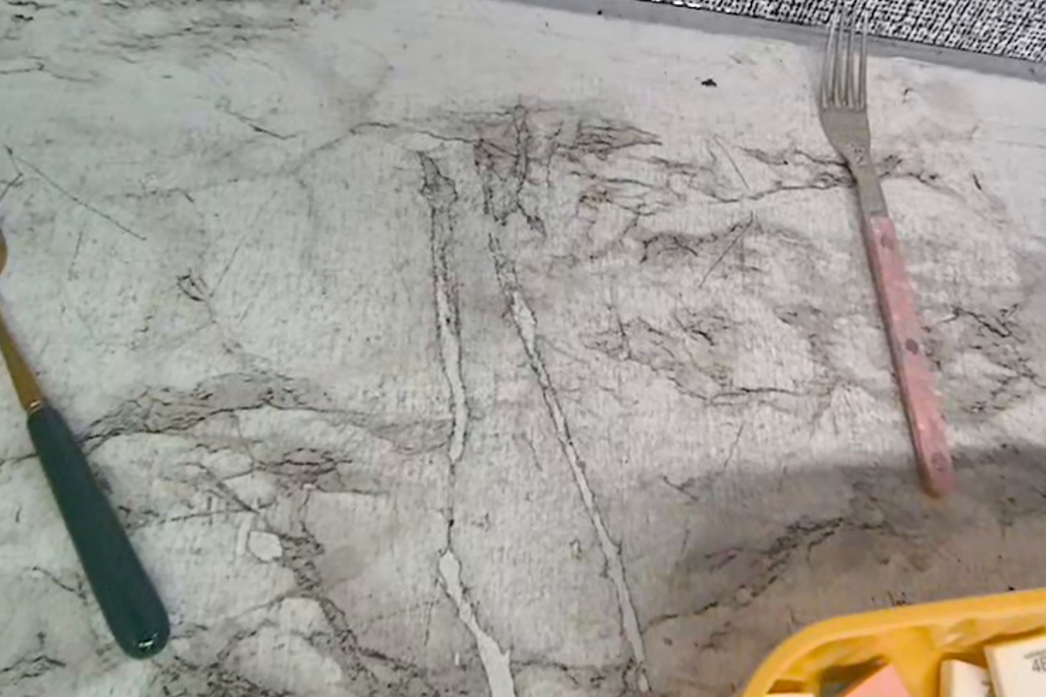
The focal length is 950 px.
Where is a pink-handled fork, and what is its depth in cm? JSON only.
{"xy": [845, 72], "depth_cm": 46.1}
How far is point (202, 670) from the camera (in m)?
0.291
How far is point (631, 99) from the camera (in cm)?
42.5
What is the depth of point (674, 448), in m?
0.358
